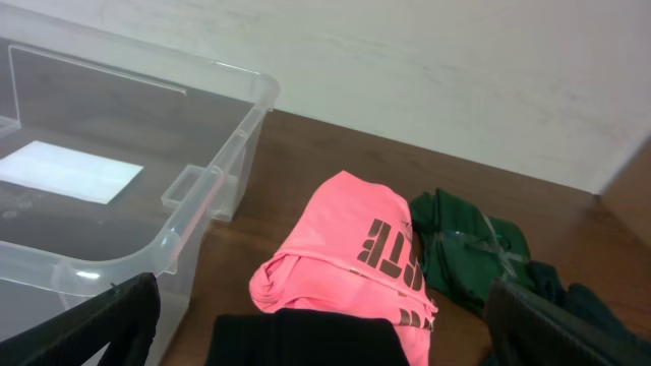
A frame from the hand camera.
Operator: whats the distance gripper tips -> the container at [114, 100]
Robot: About 38.1cm.
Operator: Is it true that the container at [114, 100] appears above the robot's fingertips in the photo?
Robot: Yes.
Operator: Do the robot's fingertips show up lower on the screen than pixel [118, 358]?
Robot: No.
